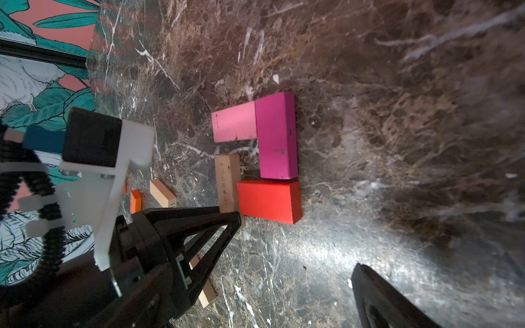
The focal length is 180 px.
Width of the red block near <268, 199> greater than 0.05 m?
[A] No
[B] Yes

A

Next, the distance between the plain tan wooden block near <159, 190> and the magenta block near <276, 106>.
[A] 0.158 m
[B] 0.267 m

B

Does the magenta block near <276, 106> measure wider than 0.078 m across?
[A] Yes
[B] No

B

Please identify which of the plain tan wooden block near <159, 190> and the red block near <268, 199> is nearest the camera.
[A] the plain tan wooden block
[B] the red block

B

